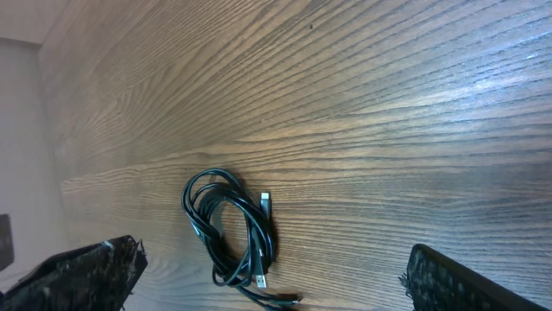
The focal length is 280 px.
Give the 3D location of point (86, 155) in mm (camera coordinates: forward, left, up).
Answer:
(638, 429, -3)

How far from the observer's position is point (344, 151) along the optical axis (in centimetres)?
23.5

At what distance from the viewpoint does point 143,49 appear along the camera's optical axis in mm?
423

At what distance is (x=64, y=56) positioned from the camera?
2.177ft

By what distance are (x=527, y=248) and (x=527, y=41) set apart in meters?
0.12

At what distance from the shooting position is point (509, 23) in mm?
161

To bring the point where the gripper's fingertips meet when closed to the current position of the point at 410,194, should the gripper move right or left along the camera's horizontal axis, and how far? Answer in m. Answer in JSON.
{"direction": "right", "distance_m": 0.102}

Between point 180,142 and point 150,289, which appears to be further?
point 150,289

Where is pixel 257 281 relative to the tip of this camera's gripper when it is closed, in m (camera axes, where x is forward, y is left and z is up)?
(0.222, 0.018, -0.110)

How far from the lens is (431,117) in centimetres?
19.1

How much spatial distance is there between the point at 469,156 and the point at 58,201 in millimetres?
999

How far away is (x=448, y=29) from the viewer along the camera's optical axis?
0.588 feet

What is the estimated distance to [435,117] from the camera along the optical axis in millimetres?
190

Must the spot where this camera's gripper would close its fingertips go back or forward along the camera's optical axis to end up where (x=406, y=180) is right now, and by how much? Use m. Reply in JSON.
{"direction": "forward", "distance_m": 0.111}

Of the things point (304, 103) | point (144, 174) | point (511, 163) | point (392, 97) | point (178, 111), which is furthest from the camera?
point (144, 174)

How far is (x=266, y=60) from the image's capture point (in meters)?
0.28

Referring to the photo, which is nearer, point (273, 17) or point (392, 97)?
point (392, 97)

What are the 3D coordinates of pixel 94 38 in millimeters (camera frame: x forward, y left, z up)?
(536, 346, 223)

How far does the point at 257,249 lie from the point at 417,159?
0.582 ft

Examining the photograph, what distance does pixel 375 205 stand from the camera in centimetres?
22.3

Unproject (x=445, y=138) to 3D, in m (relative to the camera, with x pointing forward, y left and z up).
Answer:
(0.187, -0.116, 0.010)

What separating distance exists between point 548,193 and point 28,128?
1.06m

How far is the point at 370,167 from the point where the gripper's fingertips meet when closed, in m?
0.15

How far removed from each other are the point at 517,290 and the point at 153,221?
1.488 feet

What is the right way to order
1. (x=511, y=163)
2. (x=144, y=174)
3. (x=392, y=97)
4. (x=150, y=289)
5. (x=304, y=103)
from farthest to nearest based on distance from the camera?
(x=150, y=289) > (x=144, y=174) > (x=304, y=103) > (x=392, y=97) > (x=511, y=163)

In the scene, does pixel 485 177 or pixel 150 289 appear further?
pixel 150 289

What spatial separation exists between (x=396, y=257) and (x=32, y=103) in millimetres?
998
